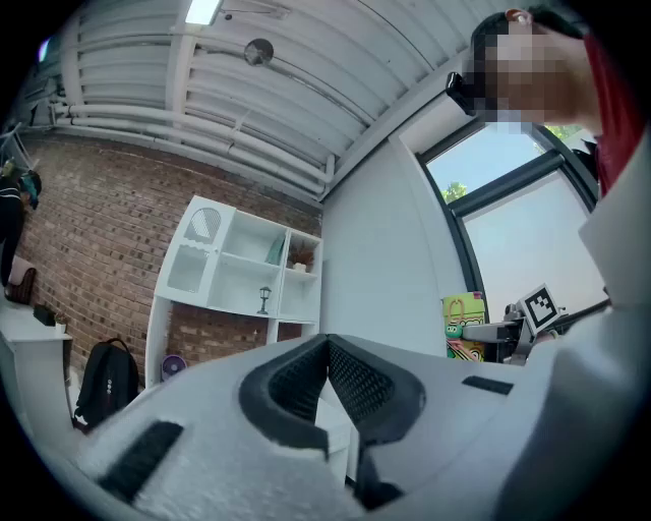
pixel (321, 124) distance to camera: 124 centimeters
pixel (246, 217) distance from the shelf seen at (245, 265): 34 centimeters
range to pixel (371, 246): 106 centimeters
